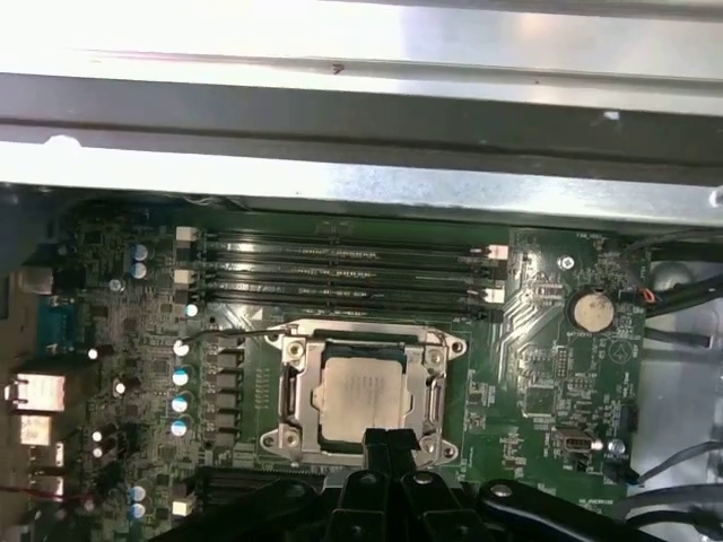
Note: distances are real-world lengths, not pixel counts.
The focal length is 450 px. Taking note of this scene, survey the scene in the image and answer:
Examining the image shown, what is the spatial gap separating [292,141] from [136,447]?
0.222 metres

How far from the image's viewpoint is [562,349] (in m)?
0.232

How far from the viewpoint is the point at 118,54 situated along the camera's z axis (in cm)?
24.3

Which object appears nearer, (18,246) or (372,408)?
(18,246)

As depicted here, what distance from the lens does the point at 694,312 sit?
247mm

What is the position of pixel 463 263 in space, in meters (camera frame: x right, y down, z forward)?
(0.052, -0.007, 0.226)

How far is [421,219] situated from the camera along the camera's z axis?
0.721 feet

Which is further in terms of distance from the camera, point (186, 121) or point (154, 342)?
point (154, 342)

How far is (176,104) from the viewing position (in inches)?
3.00

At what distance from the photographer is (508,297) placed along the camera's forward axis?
230 mm

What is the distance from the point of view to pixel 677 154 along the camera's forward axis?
0.077 m

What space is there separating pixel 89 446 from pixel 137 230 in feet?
0.381

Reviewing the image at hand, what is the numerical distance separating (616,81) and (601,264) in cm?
10.7

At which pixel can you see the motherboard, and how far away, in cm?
[554, 361], 23.2 cm

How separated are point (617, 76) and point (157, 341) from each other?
28.8 centimetres

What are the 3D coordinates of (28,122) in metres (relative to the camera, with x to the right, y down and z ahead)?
(-0.058, -0.027, 0.077)

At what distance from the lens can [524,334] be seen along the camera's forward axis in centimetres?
23.1

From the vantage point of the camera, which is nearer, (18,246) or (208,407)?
(18,246)
